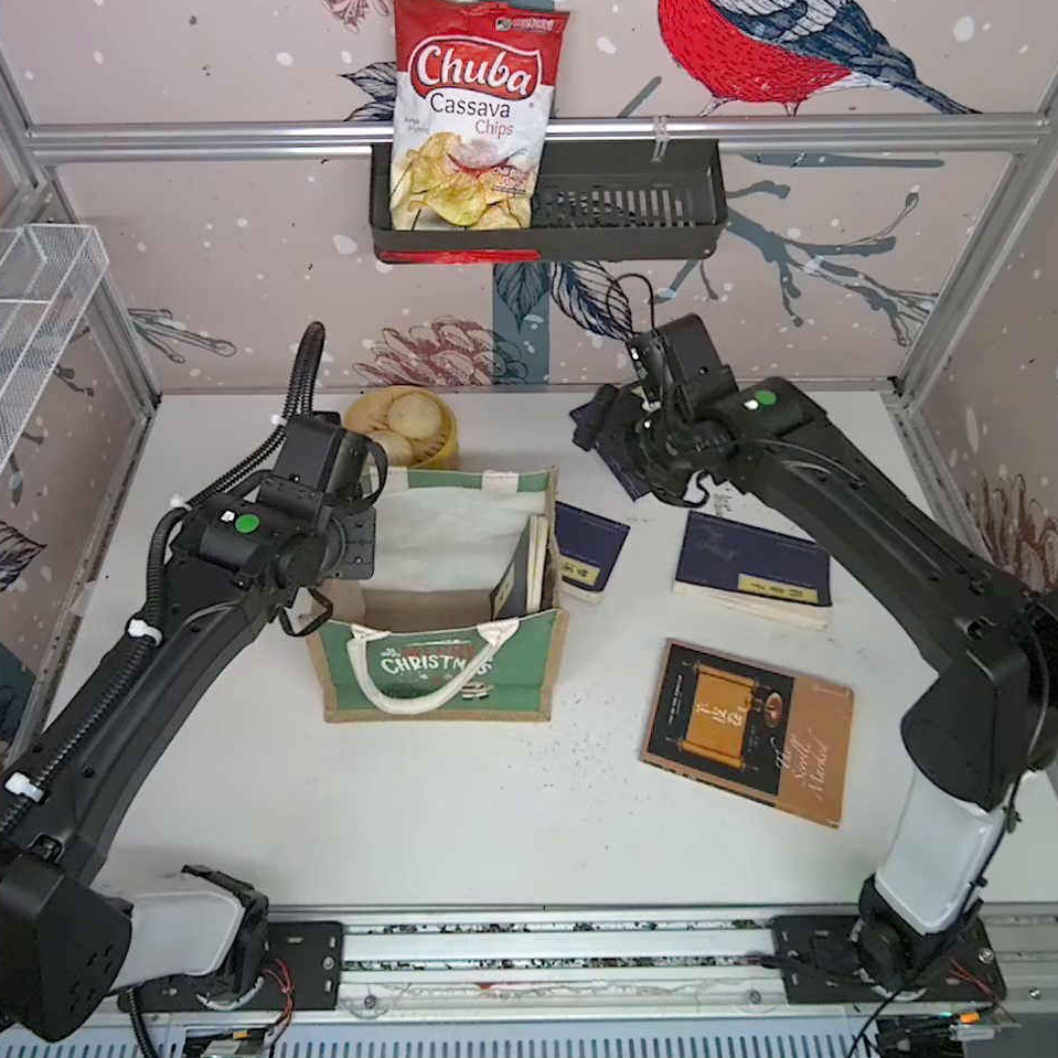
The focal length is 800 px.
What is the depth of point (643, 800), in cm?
84.5
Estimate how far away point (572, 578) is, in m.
0.999
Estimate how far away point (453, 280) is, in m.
1.143
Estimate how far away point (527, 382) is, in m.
1.269
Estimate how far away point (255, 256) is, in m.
1.100
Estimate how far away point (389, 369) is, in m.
1.255
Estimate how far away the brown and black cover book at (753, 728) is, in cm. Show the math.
Edge pixels: (735, 794), (771, 663)
Actual size: about 15.3 cm
Apparent size = sqrt((771 - 735)^2 + (794 - 663)^2) = 136 px
Distance from the camera = focal length * actual size / apparent size = 800 * 15.3 / 136 = 90.0 cm
